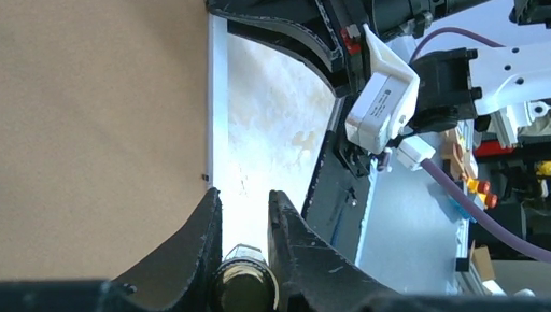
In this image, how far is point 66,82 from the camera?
0.256m

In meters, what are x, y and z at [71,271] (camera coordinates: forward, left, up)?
(0.249, 0.112, -0.063)

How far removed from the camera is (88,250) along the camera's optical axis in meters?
0.259

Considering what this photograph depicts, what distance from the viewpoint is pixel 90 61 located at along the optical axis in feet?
0.890

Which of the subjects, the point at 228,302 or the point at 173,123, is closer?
the point at 228,302

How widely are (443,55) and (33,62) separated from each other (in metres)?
0.438

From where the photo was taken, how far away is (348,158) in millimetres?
575

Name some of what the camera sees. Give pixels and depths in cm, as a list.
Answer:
- dark round stub (244,295): 9.8 cm

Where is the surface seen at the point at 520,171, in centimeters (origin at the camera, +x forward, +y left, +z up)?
(569.4, -290.4, -18.3)

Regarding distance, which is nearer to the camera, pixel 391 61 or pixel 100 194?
pixel 100 194

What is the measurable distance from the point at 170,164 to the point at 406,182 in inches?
20.34

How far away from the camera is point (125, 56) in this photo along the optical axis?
29.2cm

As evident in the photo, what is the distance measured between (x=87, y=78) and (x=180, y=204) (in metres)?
0.107

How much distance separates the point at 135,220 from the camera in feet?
0.947

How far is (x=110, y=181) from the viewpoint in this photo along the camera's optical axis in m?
0.275

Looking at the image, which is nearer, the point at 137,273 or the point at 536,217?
the point at 137,273

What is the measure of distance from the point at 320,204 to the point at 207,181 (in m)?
0.201

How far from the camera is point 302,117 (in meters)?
0.512
